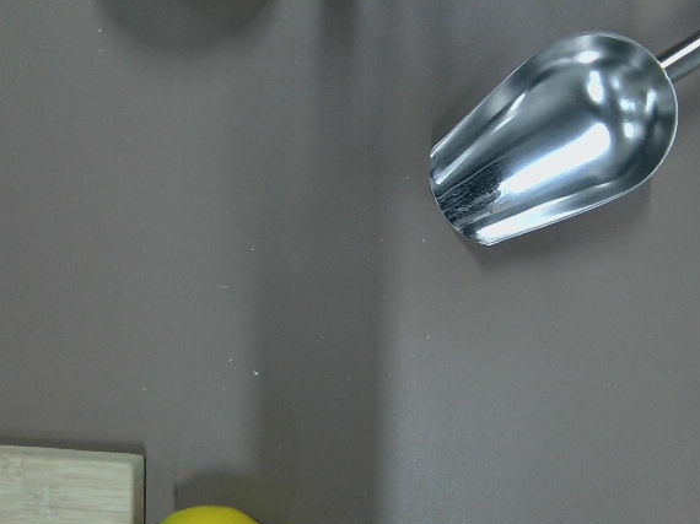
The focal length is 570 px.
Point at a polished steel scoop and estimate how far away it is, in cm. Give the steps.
Location: (560, 139)
Edges: (587, 33), (647, 180)
Apparent span = √((647 − 587)² + (180 − 33)²) = 159 px
Actual span ≈ 9.3 cm
Depth = focal length × actual span / apparent span = 570 × 9.3 / 159 = 33.3 cm
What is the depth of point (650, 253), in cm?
35.9
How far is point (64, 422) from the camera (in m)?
0.395
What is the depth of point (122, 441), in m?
0.391
